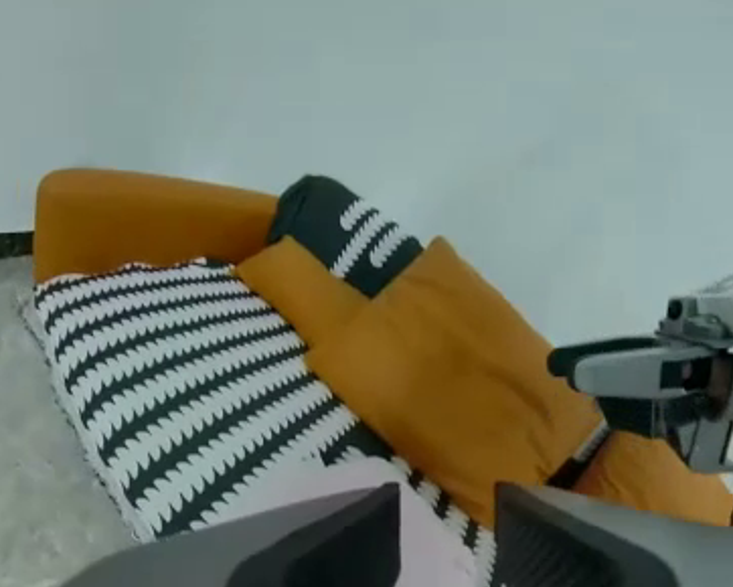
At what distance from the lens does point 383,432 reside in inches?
19.59

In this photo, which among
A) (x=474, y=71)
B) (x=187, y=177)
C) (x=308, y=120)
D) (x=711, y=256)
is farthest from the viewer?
(x=187, y=177)

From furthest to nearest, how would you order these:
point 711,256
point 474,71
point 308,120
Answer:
1. point 308,120
2. point 474,71
3. point 711,256

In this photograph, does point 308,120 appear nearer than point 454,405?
No

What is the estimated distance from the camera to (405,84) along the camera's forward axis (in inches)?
30.81

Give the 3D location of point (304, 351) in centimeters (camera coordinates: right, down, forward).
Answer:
(-13.0, 11.8, 64.0)

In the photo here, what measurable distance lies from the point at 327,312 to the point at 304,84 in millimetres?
802

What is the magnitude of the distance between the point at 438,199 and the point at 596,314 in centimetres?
49.5

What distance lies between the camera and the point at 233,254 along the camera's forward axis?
2.676 feet

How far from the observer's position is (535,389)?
1.564ft

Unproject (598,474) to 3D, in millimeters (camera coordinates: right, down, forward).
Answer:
(452, 365, 431)

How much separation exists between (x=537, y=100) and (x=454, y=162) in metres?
0.262

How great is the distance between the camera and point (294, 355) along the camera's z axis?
61.6 cm

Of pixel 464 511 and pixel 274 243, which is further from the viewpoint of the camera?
pixel 274 243

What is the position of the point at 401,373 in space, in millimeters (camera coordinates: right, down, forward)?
(60, 141, 524)

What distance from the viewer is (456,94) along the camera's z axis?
2.345 feet

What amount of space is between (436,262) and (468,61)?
0.565 m

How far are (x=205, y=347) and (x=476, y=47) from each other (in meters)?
0.932

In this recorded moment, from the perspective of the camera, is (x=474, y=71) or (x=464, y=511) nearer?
(x=464, y=511)

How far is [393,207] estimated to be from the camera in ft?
2.720

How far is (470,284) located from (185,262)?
64.7 cm

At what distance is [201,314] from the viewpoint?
1.910 feet

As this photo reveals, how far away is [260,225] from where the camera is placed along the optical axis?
32.58 inches
